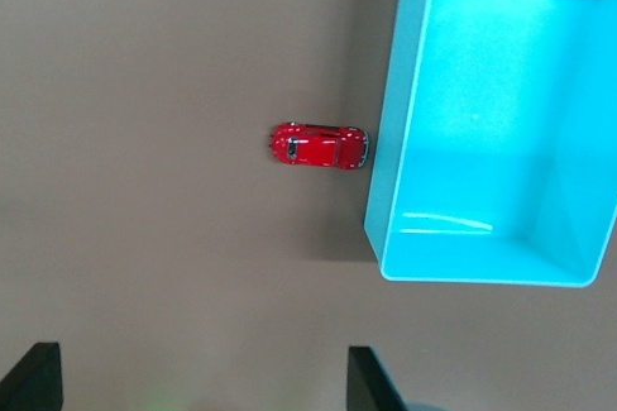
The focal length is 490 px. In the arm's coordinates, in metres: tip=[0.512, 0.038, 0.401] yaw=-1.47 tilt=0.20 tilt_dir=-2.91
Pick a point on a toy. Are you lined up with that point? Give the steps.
Toy: pixel (319, 146)
Where the gripper would land: (217, 126)
Offset right in the image: about 0.108 m
Offset up in the image: about -0.021 m
Image right, in the arm's axes = (cos(yaw), sin(yaw)) = (cos(-1.47), sin(-1.47)) = (0.101, -0.995)
Image up, in the arm's axes = (-sin(yaw), cos(yaw)) = (0.995, 0.101)
Move = offset right * image right + offset up * image up = 0.108 * (0.101, -0.995) + (-0.021) * (0.995, 0.101) = (-0.010, -0.110) m
Goal = tip + move = (0.512, 0.038) + (-0.010, -0.110) = (0.502, -0.072) m
Distance to move = sqrt((-0.010)^2 + (-0.110)^2) = 0.110 m
Lined up (within 0.02 m)? 0.110 >= 0.02, so no
